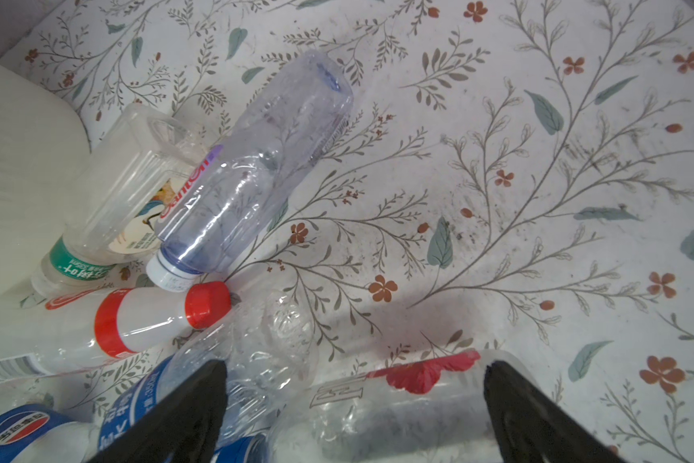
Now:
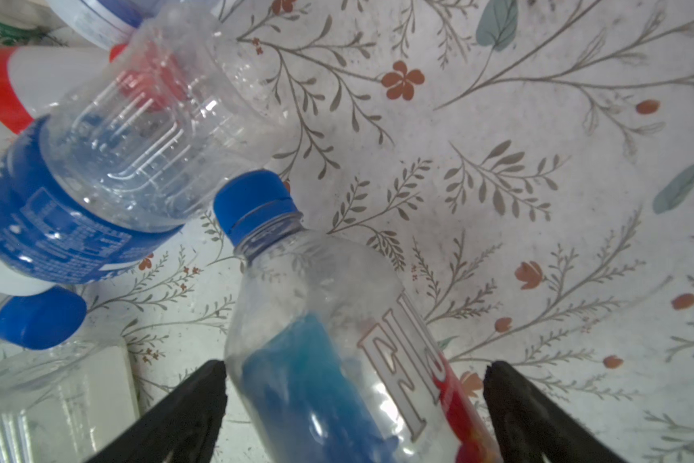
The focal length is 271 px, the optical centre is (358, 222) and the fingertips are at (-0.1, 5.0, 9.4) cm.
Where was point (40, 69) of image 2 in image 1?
[137, 309]
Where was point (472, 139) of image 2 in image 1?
[435, 329]
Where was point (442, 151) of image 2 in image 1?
[416, 338]
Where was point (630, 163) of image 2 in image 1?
[546, 344]
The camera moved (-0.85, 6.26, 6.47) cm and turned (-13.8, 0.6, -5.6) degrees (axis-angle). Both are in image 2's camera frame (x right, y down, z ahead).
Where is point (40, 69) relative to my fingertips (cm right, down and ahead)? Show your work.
Match in image 1: (137, 309)
Lens distortion: small, but non-square pixels can throw off triangulation
Depth by eye ≈ 12.6 cm
Right of the camera ≈ -14.9 cm
Down from the camera ≈ -6.7 cm
From the fingertips = (right, down, depth) − fingertips = (-14.9, -6.7, 12.6) − (-0.1, 5.0, 9.4) = (-14.8, -11.7, 3.2) cm
If I closed now, would that point be between the fingertips? no
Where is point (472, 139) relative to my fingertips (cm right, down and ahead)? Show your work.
Match in image 1: (435, 329)
Lens distortion: small, but non-square pixels can throw off triangulation
Depth by eye ≈ 12.7 cm
Right of the camera ≈ 5.3 cm
Down from the camera ≈ -3.6 cm
From the fingertips = (right, down, depth) − fingertips = (5.3, -3.6, 12.7) − (-0.1, 5.0, 9.4) = (5.4, -8.6, 3.3) cm
If I closed now, would that point be between the fingertips? no
